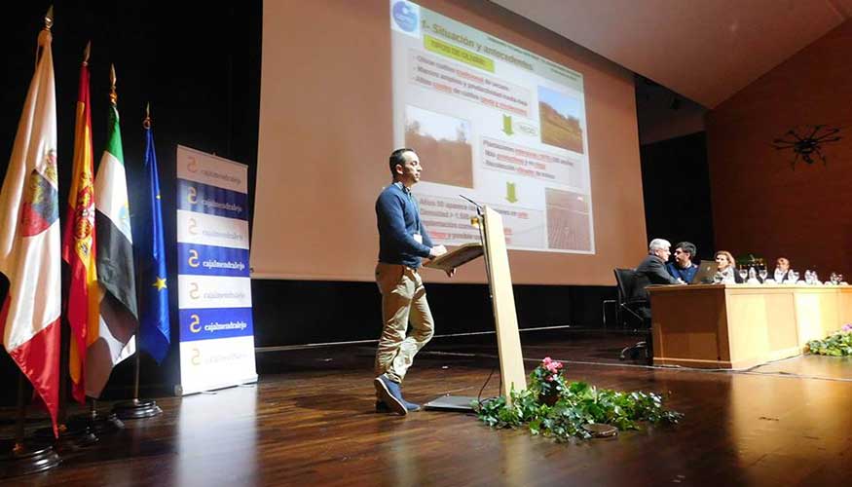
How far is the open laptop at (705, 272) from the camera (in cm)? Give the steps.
Edge pixels: (690, 282), (714, 282)
Actual span: about 20.3 cm
Span in pixels = 714 - 690 = 24 px
Focal length: about 570 px
Depth = focal length * actual span / span in pixels = 570 * 20.3 / 24 = 482.1 cm
